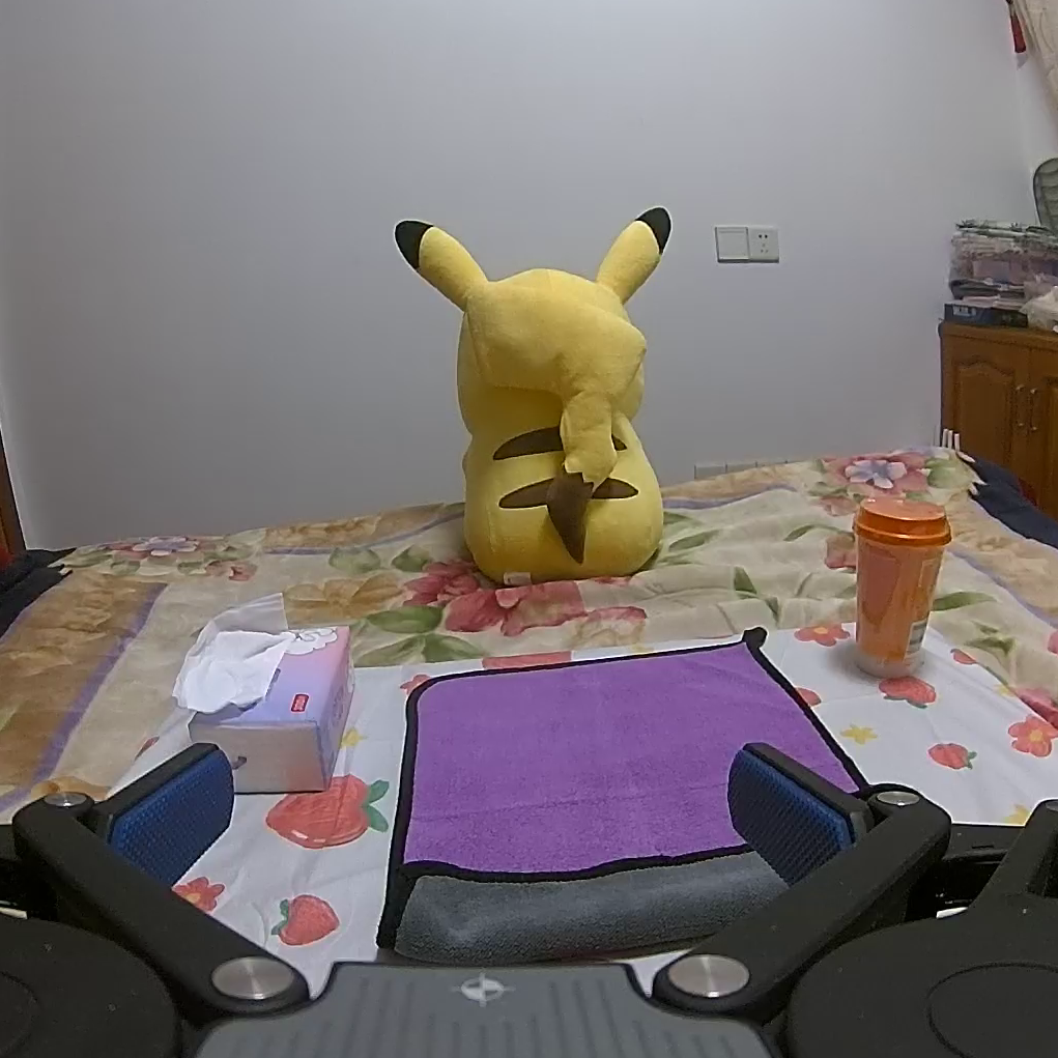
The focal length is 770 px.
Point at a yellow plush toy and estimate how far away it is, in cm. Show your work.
Pixel: (552, 416)
Opposite edges: (534, 270), (548, 579)
Size in the image = √((548 − 534)² + (579 − 270)²) = 309 px
Actual size ≈ 35.2 cm
Depth = focal length × actual size ÷ size in the image = 770 × 35.2 ÷ 309 = 87.7 cm
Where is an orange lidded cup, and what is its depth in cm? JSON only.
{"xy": [899, 587], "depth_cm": 53.3}
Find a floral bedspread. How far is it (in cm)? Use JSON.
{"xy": [13, 685], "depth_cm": 63.6}
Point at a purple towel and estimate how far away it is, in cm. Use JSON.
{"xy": [583, 758], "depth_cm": 50.1}
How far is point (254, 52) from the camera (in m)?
1.481
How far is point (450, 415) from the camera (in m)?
1.825
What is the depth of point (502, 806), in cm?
45.6
